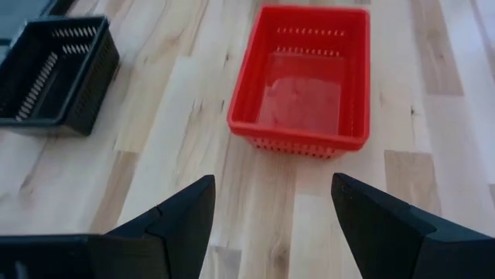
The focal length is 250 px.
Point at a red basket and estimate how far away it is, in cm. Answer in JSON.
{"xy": [299, 108], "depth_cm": 28.6}
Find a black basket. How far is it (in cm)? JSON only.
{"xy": [60, 62], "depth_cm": 35.4}
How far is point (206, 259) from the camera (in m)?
0.23
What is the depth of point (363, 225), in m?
0.08
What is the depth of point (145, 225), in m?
0.06
